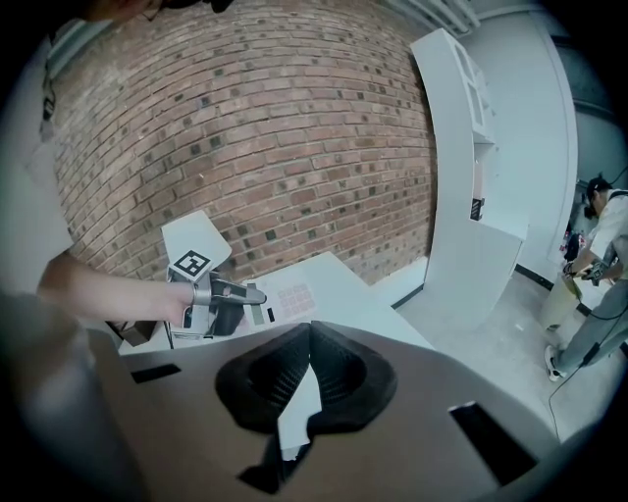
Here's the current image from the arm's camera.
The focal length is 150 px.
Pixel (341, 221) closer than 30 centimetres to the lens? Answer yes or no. No
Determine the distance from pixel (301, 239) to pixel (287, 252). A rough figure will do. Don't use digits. Nine centimetres
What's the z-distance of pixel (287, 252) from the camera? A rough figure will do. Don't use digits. Sixty-seven centimetres
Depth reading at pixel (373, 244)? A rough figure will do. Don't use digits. Eighty-three centimetres
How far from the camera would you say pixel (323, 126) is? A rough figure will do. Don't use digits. Fifty-one centimetres
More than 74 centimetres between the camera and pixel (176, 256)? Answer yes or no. No
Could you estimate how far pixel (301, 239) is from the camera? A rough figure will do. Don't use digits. Sixty-seven centimetres
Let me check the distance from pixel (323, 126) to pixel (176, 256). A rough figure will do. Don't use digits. Seventy-one centimetres
